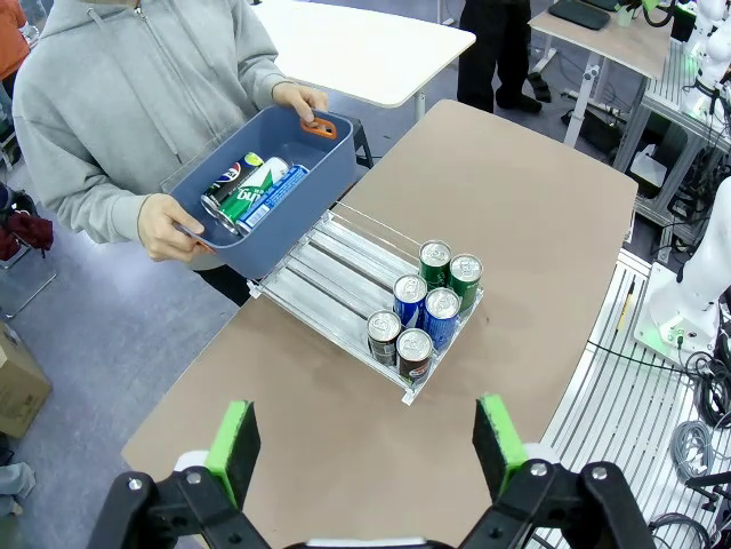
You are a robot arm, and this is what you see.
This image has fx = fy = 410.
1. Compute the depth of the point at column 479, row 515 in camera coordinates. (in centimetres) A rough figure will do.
56 cm
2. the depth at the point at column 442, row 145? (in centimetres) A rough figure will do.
98 cm
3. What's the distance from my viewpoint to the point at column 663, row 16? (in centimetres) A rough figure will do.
154 cm
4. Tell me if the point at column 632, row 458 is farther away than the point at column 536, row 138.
nope
